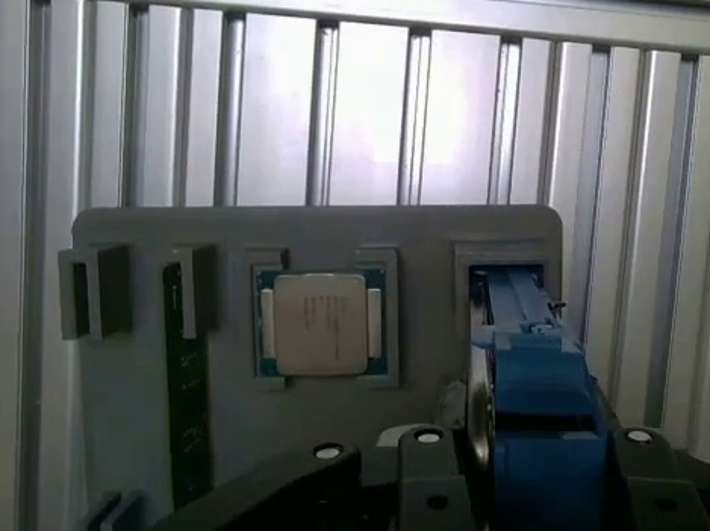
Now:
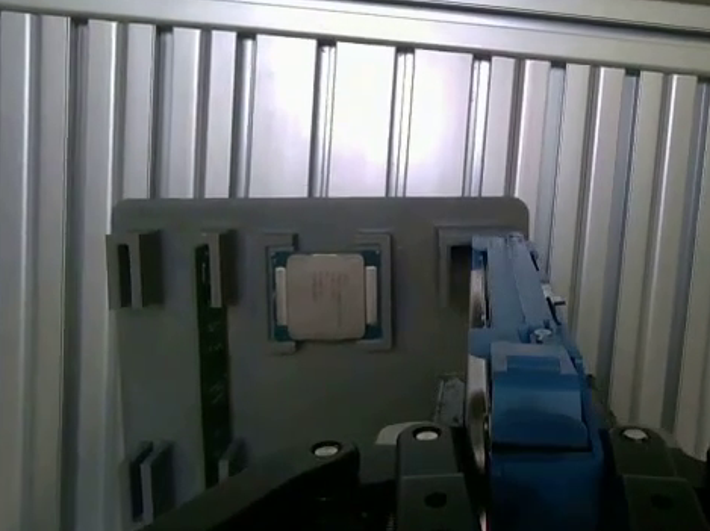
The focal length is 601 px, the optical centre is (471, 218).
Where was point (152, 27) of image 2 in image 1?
[125, 6]
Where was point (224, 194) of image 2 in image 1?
[208, 202]
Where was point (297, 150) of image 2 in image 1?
[293, 150]
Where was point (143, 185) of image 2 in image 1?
[114, 191]
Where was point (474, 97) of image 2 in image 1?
[502, 87]
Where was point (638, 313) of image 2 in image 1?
[695, 345]
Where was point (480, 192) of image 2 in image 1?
[508, 200]
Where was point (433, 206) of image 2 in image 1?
[448, 216]
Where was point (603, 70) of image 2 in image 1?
[655, 54]
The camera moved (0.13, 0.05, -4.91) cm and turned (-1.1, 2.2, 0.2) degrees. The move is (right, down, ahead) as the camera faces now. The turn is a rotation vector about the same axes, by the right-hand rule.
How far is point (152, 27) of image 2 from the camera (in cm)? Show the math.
In image 1: (125, 6)
Lens distortion: small
Without the rotation = (125, 6) rotated by (1.1, -2.2, -0.2) degrees = (90, -11)
Disparity in x = 90 − 152 = -62 px
Pixels from centre = 90 − 471 = -381 px
Depth = (focal length × move right − pixels from centre × move ahead) ÷ disparity = (601 × 0.13 − (-381) × (-4.91)) ÷ (-62) = (78.13 − 1870.71) ÷ (-62) = -1792.58 ÷ (-62) = 28.9 cm
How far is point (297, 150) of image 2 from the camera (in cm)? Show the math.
In image 1: (293, 150)
Lens distortion: small
Without the rotation = (293, 150) rotated by (1.1, -2.2, -0.2) degrees = (267, 138)
Disparity in x = 267 − 297 = -30 px
Pixels from centre = 267 − 471 = -204 px
Depth = (focal length × move right − pixels from centre × move ahead) ÷ disparity = (601 × 0.13 − (-204) × (-4.91)) ÷ (-30) = (78.13 − 1001.64) ÷ (-30) = -923.51 ÷ (-30) = 30.8 cm
